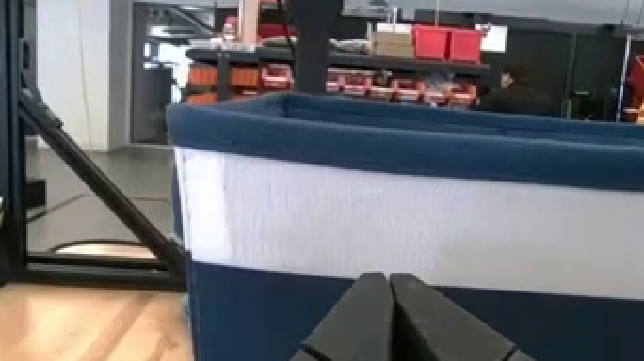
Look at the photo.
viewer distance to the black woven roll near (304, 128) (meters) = Not found
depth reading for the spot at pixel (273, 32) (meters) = 2.73
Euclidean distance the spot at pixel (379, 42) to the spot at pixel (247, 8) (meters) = 0.86
